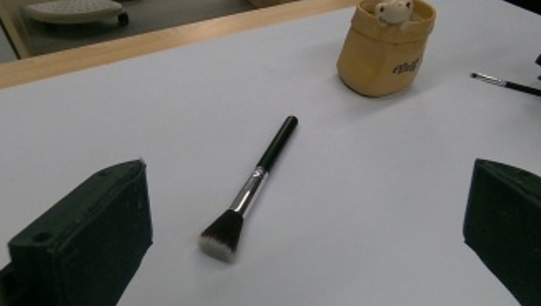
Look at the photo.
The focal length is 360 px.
Which one is more in the foreground, the spot at <87, 265> or the brush at <250, 193>?
A. the spot at <87, 265>
B. the brush at <250, 193>
Answer: A
how far is it the brush at <250, 193> to the cup at <385, 47>
A. 30.9 cm
B. 83.6 cm
C. 50.8 cm
D. 18.8 cm
Answer: D
When you look at this photo, can you tell me which of the two, the cup at <385, 47> or the spot at <155, 228>, is positioned farther away from the camera that took it?
A. the cup at <385, 47>
B. the spot at <155, 228>
Answer: A
Camera-to-spot at <124, 212> range?
A. 1.2 cm
B. 8.0 cm
C. 4.2 cm
D. 2.2 cm
Answer: B
